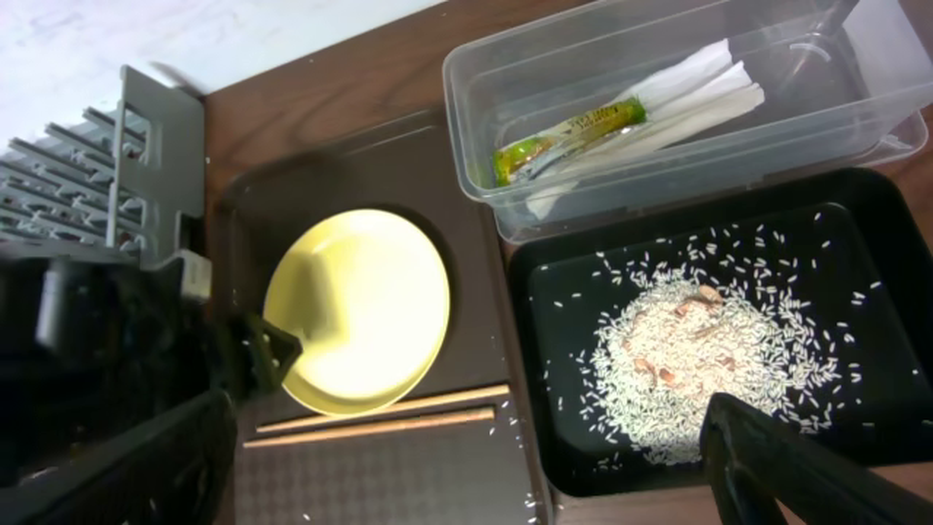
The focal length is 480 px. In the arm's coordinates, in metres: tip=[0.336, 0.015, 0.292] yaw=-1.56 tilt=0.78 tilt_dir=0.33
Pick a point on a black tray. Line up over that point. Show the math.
Black tray: pixel (876, 253)
Spot straight below the gripper: (575, 415)
Offset right in the image ≈ 0.218 m
Offset up in the image ≈ 0.113 m
Image right, in the arm's axes = (cos(yaw), sin(yaw)) = (cos(-1.56), sin(-1.56)) = (0.011, -1.000)
Image up, in the arm's axes = (-sin(yaw), cos(yaw)) = (1.000, 0.011)
Move = offset right · image right + offset up · image up = 0.218 · (0.011, -1.000) + 0.113 · (1.000, 0.011) = (0.115, -0.217) m
Goal = tip + move = (0.336, 0.015) + (0.115, -0.217) = (0.451, -0.202) m
Distance to move = √(0.115² + (-0.217)²) = 0.246 m
Lined up already (within 0.02 m)? 0.246 ≥ 0.02, so no
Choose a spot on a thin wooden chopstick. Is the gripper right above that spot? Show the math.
Thin wooden chopstick: pixel (452, 398)
Spot straight below the gripper: (575, 415)
Offset right in the image ≈ -0.099 m
Offset up in the image ≈ 0.011 m
Image right, in the arm's axes = (cos(yaw), sin(yaw)) = (cos(-1.56), sin(-1.56)) = (0.011, -1.000)
Image up, in the arm's axes = (-sin(yaw), cos(yaw)) = (1.000, 0.011)
Move = offset right · image right + offset up · image up = -0.099 · (0.011, -1.000) + 0.011 · (1.000, 0.011) = (0.010, 0.099) m
Goal = tip + move = (0.336, 0.015) + (0.010, 0.099) = (0.346, 0.114) m
Distance to move = √(0.010² + 0.099²) = 0.100 m
Lined up (within 0.02 m)? 0.100 ≥ 0.02, so no
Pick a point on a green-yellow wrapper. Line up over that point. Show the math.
Green-yellow wrapper: pixel (580, 130)
Spot straight below the gripper: (575, 415)
Offset right in the image ≈ 0.020 m
Offset up in the image ≈ 0.227 m
Image right, in the arm's axes = (cos(yaw), sin(yaw)) = (cos(-1.56), sin(-1.56)) = (0.011, -1.000)
Image up, in the arm's axes = (-sin(yaw), cos(yaw)) = (1.000, 0.011)
Move = offset right · image right + offset up · image up = 0.020 · (0.011, -1.000) + 0.227 · (1.000, 0.011) = (0.227, -0.018) m
Goal = tip + move = (0.336, 0.015) + (0.227, -0.018) = (0.563, -0.003) m
Distance to move = √(0.227² + (-0.018)²) = 0.228 m
Lined up already (within 0.02 m)? 0.228 ≥ 0.02, so no
